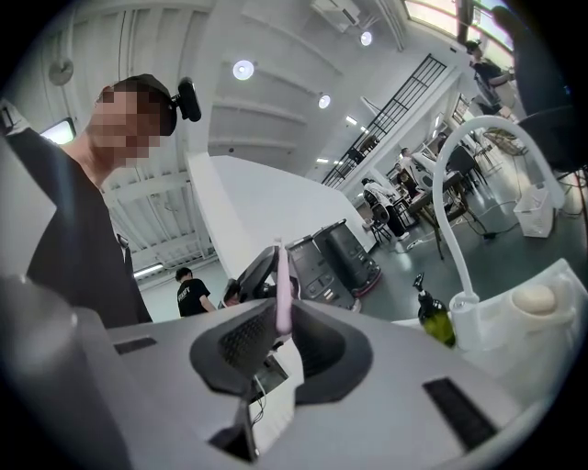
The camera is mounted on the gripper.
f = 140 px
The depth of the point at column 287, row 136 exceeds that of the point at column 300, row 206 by 9.9 ft.
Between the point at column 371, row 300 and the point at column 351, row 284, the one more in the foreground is the point at column 371, row 300.
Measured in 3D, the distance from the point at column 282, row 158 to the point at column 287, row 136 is 4.0 ft.
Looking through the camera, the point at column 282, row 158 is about 22.8 ft away.
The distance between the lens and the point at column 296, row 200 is 9.9 ft.
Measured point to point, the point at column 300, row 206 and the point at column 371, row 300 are 7.4 ft apart.
